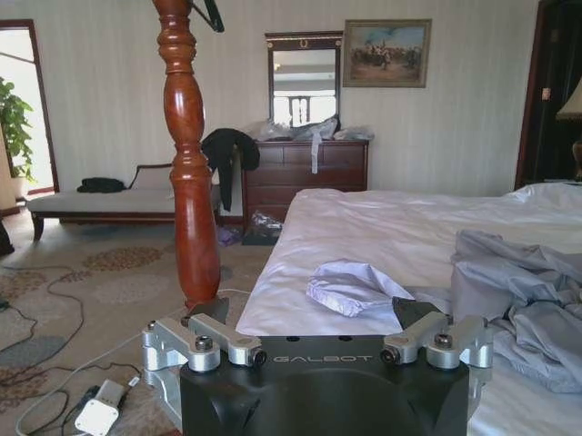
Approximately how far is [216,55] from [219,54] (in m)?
0.029

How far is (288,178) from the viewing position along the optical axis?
3.332 meters

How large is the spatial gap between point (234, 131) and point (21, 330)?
6.902ft

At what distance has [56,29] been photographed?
364.0 centimetres

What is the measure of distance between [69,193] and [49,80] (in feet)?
4.174

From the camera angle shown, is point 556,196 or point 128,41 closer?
point 556,196

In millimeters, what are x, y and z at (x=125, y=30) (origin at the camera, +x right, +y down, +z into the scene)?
(-1694, -1956, 3597)

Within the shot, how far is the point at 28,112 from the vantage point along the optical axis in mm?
4944

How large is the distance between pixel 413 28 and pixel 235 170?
7.199 feet

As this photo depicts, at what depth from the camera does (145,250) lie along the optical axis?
3027 mm

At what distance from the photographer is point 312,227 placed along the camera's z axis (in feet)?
3.622

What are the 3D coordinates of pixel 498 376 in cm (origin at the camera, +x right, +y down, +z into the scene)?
(24.1, 18.0, 41.5)

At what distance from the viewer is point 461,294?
507mm

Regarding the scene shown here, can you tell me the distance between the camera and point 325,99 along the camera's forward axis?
3581 millimetres

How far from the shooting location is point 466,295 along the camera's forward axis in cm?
50.3

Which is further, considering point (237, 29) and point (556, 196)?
point (237, 29)

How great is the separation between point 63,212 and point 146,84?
1.534m

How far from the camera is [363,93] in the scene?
3593mm

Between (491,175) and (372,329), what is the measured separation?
12.431 feet

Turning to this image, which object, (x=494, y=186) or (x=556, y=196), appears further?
(x=494, y=186)

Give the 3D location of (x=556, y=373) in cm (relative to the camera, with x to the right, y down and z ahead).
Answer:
(29.4, 16.8, 39.5)
